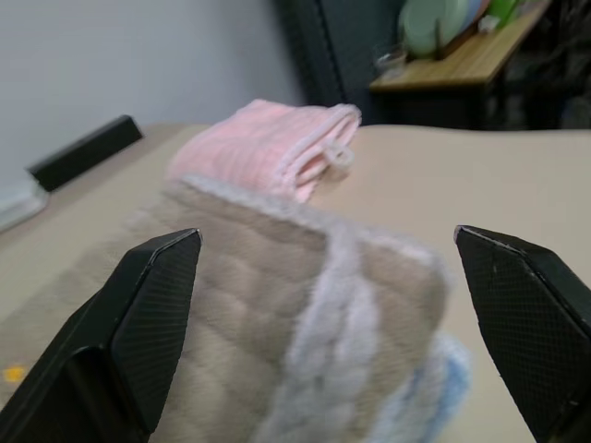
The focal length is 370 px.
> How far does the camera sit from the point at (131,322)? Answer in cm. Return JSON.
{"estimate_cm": 6.3}
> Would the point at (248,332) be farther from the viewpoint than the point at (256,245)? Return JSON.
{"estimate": false}
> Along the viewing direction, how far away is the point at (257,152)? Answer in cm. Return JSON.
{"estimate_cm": 29.6}
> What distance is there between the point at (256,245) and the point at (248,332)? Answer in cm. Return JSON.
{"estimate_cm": 3.4}
